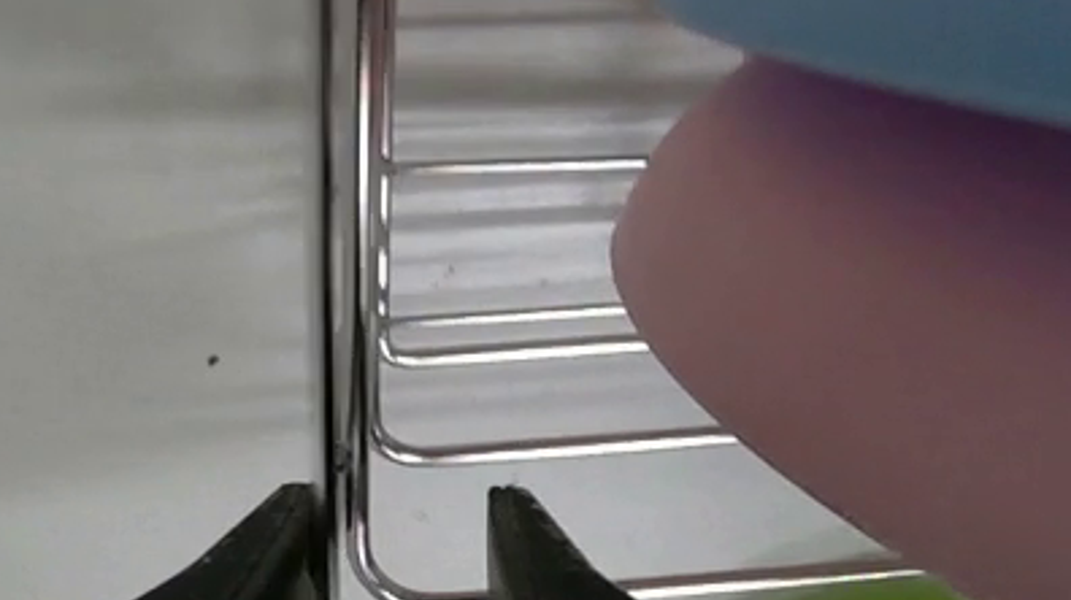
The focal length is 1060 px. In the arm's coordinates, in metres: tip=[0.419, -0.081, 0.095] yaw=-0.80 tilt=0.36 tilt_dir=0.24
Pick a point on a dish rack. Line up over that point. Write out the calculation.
Dish rack: pixel (531, 341)
Spot straight below the gripper: (339, 265)
Error right in the picture ≈ 0.042 m
Error up in the picture ≈ -0.026 m
Picture right, in the arm's axes = (cos(yaw), sin(yaw)) = (cos(-0.80), sin(-0.80)) = (0.697, -0.717)
Picture up, in the arm's axes = (-sin(yaw), cos(yaw)) = (0.717, 0.697)
Move = error right · picture right + error up · picture up = 0.042 · (0.697, -0.717) + (-0.026) · (0.717, 0.697) = (0.011, -0.048) m
New position = tip + move = (0.419, -0.081) + (0.011, -0.048) = (0.430, -0.129) m
Length of the move = √(0.011² + (-0.048)²) = 0.049 m
Lined up to begin with (within 0.02 m)? 0.049 ≥ 0.02, so no
